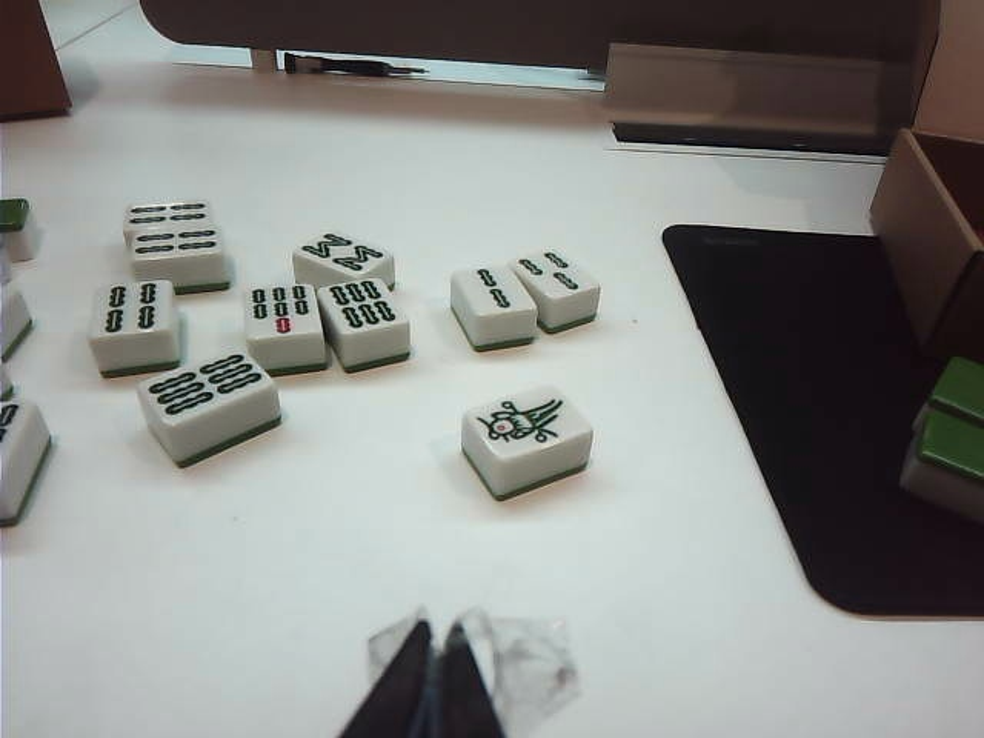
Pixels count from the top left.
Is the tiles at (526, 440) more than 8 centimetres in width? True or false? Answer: False.
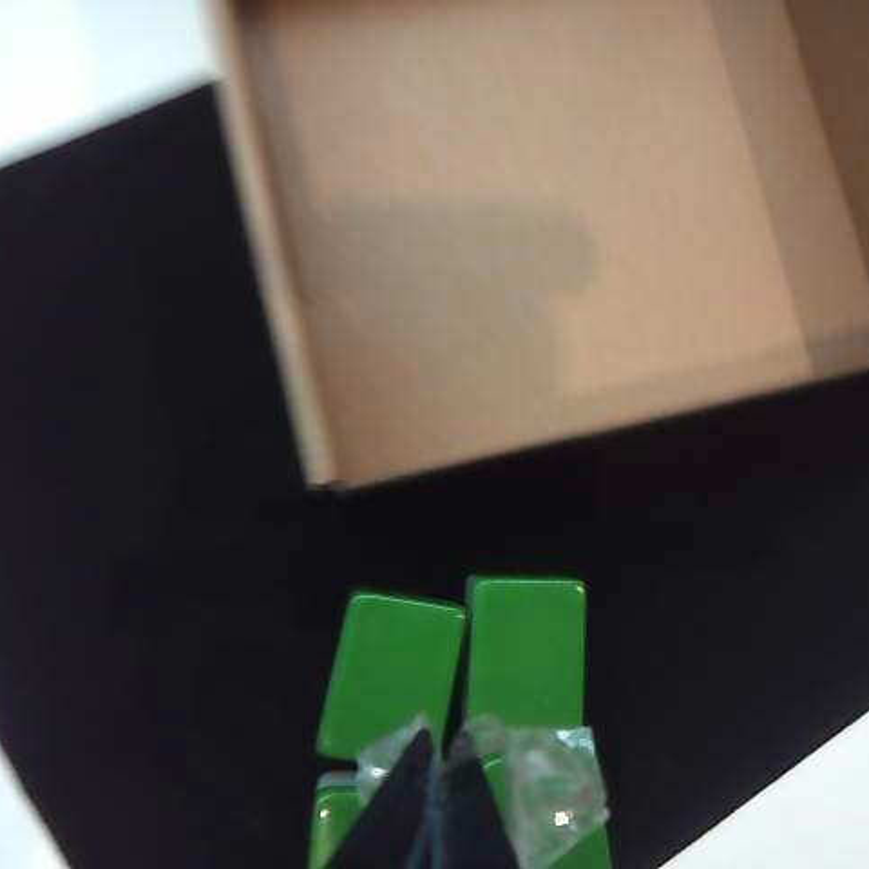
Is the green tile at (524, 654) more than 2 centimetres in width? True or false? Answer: True.
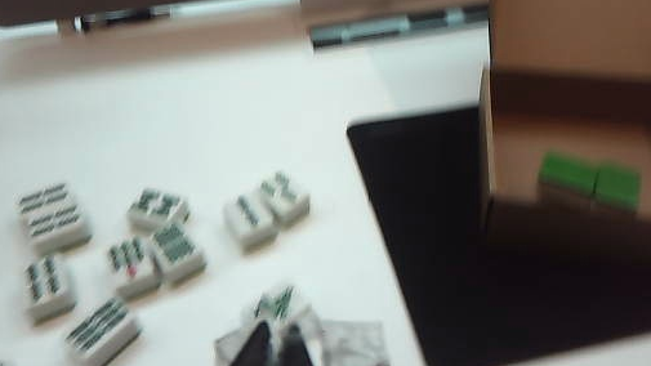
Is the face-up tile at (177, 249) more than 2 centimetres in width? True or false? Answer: True.
